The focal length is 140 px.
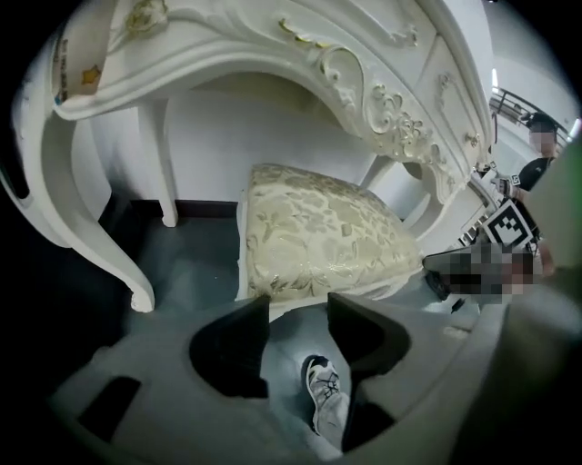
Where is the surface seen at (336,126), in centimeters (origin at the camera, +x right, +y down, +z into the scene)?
(17.5, -40.8, 44.1)

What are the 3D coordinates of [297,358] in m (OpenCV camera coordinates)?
(0.020, 0.403, 0.346)

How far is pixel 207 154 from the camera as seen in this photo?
415 mm

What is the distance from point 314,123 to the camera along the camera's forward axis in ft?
1.375

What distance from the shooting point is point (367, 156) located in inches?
22.41

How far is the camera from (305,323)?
43.3cm

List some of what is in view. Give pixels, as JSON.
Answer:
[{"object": "dressing table", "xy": [364, 82]}]

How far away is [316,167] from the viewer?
0.573 metres

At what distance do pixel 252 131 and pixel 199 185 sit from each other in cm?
30.7

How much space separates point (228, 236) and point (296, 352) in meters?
0.525

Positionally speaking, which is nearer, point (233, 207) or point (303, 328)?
point (303, 328)

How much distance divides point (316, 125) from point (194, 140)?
43.4cm

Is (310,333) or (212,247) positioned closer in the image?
(310,333)

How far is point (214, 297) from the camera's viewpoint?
401 millimetres

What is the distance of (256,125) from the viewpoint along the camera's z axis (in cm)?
38.9

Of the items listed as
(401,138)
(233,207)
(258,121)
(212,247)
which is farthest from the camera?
(233,207)

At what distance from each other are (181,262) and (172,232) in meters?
0.169

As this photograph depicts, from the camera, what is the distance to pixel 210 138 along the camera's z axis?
0.375 m
